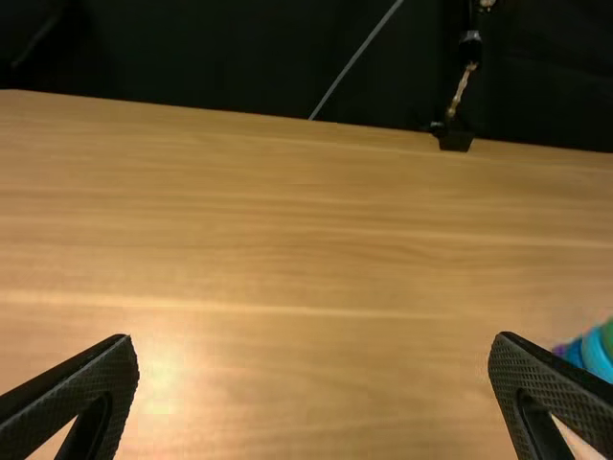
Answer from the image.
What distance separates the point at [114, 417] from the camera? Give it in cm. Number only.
7.2

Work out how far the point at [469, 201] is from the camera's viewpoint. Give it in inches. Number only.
19.3

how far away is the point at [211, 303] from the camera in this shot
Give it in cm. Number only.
32.8

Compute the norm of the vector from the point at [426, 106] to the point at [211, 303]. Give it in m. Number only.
0.495

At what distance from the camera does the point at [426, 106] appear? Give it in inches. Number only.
24.8

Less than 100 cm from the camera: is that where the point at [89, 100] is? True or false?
True

